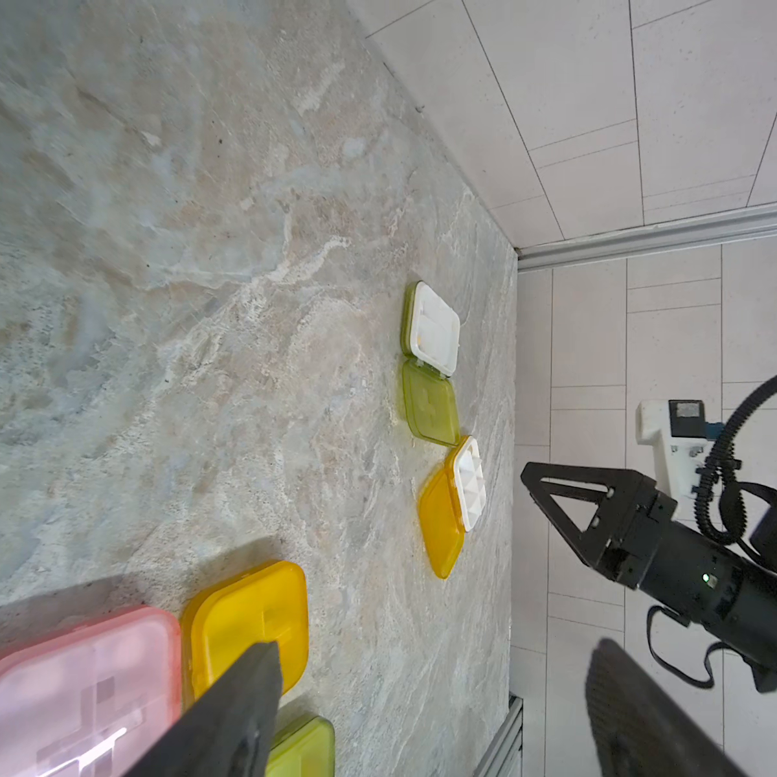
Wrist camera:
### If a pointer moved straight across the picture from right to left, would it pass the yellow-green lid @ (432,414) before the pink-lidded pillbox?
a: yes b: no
a

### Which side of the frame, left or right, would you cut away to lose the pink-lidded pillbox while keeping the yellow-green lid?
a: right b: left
b

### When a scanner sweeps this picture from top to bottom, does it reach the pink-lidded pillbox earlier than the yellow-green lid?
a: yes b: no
b

